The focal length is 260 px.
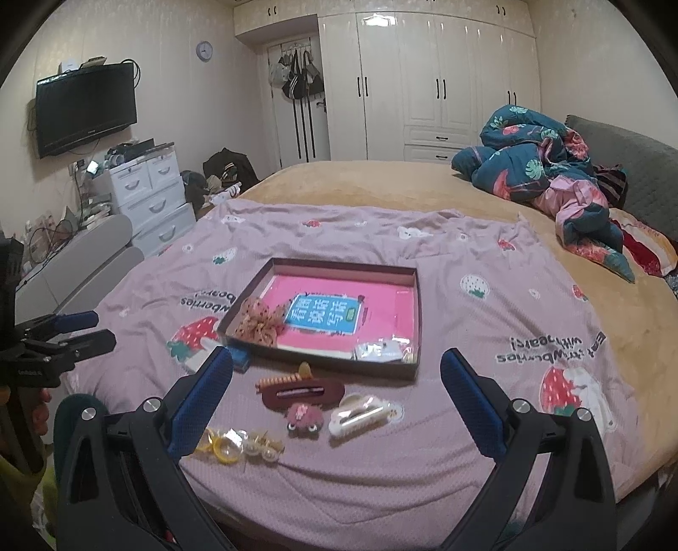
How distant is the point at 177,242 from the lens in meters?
0.694

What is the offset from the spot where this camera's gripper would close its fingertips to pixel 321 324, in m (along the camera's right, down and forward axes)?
(-0.025, 0.040, 0.297)

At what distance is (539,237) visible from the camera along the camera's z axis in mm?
614

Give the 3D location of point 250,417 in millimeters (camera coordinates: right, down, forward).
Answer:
(-110, 177, 287)

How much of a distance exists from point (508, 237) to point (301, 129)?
10.266ft

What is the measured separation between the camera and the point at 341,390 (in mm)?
303

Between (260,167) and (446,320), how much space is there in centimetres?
328.0

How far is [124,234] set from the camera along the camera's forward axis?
1.009m

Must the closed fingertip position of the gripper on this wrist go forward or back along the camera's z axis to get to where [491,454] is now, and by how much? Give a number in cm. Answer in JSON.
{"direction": "back", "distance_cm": 7.1}

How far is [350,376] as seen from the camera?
33.8 centimetres

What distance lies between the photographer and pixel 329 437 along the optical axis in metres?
0.265

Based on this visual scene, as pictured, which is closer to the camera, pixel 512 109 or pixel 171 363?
pixel 171 363

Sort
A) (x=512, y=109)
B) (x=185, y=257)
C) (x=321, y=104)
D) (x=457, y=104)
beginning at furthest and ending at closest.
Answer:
(x=321, y=104)
(x=457, y=104)
(x=512, y=109)
(x=185, y=257)

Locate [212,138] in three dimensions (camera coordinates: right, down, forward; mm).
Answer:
(-1229, -1387, 2087)

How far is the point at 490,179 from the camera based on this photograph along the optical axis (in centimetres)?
101.5

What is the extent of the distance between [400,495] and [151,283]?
0.670 meters

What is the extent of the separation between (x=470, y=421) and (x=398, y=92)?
2.820m

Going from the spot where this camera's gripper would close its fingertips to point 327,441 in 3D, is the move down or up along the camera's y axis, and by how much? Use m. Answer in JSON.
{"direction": "down", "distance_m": 0.152}

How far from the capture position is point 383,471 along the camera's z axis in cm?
22.0

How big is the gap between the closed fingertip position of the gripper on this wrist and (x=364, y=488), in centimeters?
20.3

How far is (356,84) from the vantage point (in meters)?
2.094

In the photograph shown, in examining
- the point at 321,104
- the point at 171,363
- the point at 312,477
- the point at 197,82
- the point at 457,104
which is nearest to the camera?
the point at 312,477

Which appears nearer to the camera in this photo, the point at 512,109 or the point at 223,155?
the point at 512,109

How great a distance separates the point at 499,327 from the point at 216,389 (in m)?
0.424

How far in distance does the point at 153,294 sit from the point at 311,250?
0.401 metres

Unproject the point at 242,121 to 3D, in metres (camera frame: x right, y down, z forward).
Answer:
(-1.098, -1.827, 2.489)

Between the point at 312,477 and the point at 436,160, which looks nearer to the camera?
the point at 312,477
